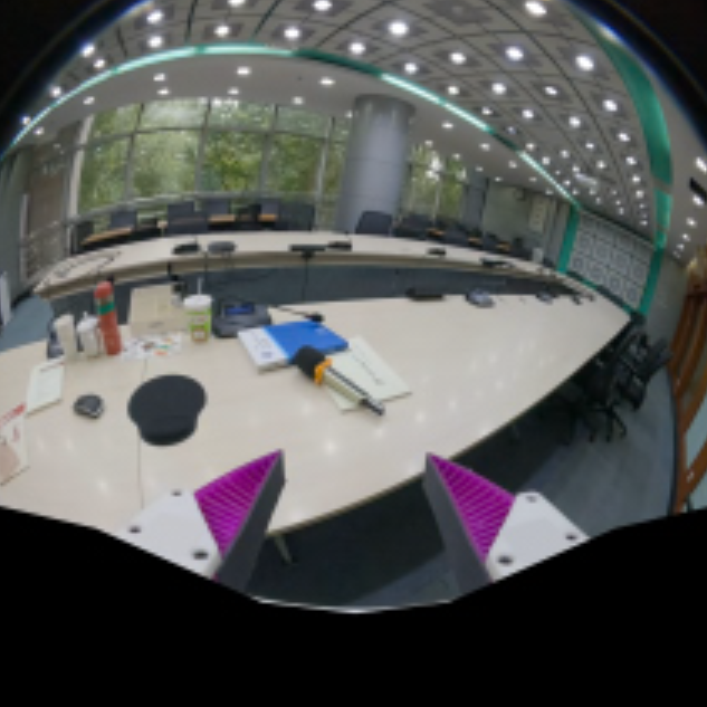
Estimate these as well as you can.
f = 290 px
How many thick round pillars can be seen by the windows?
One pillar
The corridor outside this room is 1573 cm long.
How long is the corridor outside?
1573 cm
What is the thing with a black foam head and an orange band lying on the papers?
It looks like a handheld microphone.
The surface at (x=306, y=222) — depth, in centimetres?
329 centimeters.
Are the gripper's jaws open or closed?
Open
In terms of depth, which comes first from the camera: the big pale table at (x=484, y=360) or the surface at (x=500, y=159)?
The big pale table at (x=484, y=360).
